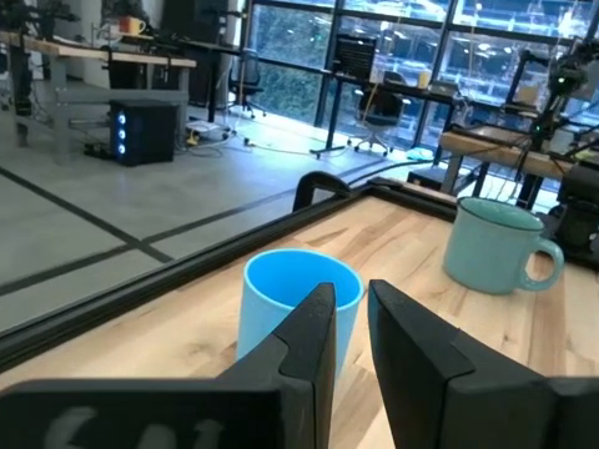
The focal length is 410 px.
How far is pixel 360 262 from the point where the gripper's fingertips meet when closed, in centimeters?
42.9

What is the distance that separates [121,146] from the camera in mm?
3258

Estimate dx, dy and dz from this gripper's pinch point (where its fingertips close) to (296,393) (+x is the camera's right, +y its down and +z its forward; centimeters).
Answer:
(-1.4, -0.2, -6.6)

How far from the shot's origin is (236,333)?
363 mm

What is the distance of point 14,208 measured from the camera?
7.650 feet

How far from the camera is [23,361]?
0.295 metres

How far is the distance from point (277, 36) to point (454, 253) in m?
4.827

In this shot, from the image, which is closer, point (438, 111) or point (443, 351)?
point (443, 351)

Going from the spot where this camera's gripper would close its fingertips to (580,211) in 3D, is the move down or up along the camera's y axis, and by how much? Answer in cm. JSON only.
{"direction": "up", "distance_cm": 4.2}

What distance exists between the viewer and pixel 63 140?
3128 millimetres

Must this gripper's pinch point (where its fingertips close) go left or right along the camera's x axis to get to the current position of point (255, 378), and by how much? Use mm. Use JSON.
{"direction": "left", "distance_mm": 20}

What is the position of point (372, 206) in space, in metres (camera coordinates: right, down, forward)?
(0.138, -0.034, 0.756)

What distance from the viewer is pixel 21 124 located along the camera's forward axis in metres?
3.345

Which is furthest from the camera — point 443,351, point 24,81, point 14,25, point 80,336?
point 24,81

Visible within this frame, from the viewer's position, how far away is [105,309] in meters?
0.353

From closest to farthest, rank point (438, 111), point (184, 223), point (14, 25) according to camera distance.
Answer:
point (184, 223)
point (14, 25)
point (438, 111)

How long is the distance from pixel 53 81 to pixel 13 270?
1.834 metres

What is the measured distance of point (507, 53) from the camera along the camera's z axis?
3862 millimetres

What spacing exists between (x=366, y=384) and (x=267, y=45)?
16.654 feet

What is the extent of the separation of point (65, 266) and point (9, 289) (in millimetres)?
251

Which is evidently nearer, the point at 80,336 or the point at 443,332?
the point at 443,332

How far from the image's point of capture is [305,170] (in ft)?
13.231

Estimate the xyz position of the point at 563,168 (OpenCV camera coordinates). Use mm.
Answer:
(1080, -227, 1608)

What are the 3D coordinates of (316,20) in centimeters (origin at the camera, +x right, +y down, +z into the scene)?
(19.2, -228.2, 452.0)

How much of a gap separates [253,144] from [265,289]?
443.0 centimetres

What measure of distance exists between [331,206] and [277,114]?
4613mm
